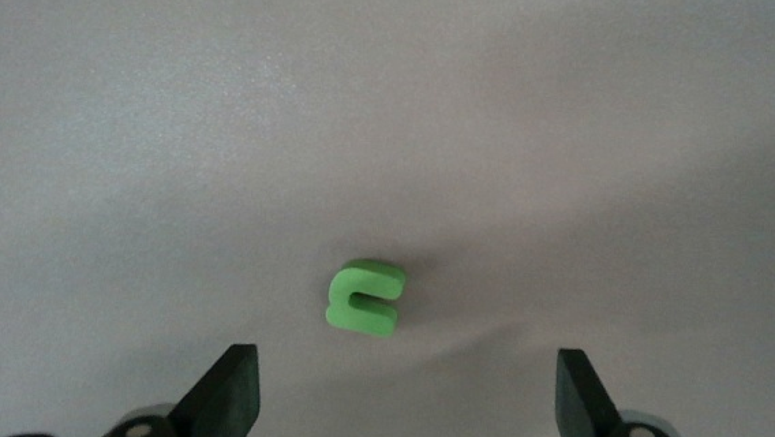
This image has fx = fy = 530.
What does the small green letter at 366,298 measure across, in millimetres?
About 23mm.
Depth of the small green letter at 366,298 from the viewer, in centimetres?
About 18.5cm.
